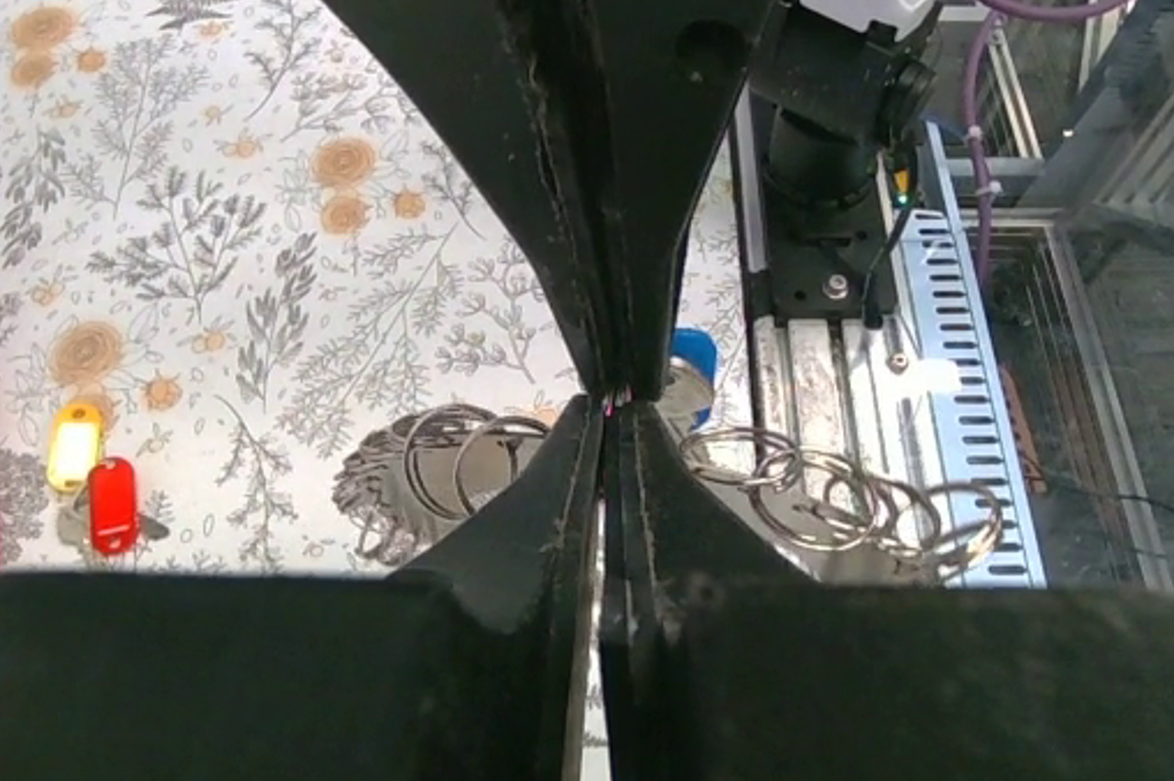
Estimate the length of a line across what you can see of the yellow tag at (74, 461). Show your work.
Actual size: about 4.9 cm
Edge pixels: (71, 494), (81, 402)
Size in pixels = sqrt((81 - 71)^2 + (494 - 402)^2) = 93 px
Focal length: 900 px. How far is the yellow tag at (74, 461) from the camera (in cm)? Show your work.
Depth = focal length * actual size / size in pixels = 900 * 4.9 / 93 = 47.4 cm
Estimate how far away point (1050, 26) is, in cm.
61.9
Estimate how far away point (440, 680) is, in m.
0.036
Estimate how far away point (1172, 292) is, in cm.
51.0
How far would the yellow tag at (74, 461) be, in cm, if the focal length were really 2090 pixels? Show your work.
Depth = focal length * actual size / size in pixels = 2090 * 4.9 / 93 = 110.1 cm
